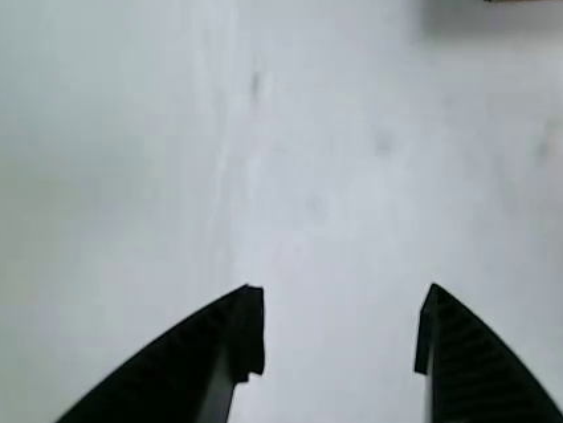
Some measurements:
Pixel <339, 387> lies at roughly 28cm from the camera.
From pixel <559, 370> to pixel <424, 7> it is 18cm.
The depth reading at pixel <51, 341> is 31cm.
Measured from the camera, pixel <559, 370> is 27cm away.
